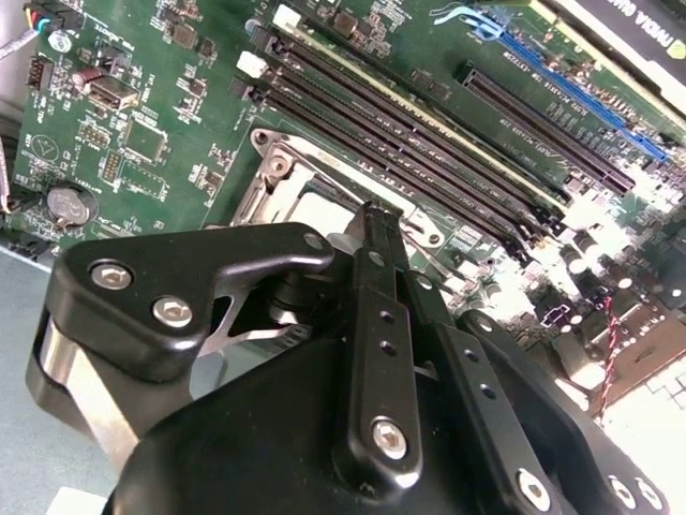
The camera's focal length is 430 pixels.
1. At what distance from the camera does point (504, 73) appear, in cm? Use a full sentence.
Seen from the camera, point (504, 73) lies at a depth of 16.9 cm.
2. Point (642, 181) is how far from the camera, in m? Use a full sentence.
Point (642, 181) sits 0.189 m from the camera.
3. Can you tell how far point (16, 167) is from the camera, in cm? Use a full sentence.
From the viewpoint of this photo, point (16, 167) is 20.2 cm away.
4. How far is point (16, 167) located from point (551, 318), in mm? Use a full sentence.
The actual distance between point (16, 167) and point (551, 318) is close to 273 mm.
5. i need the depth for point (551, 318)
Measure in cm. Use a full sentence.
The depth of point (551, 318) is 21.4 cm.
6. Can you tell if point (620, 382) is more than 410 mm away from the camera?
no
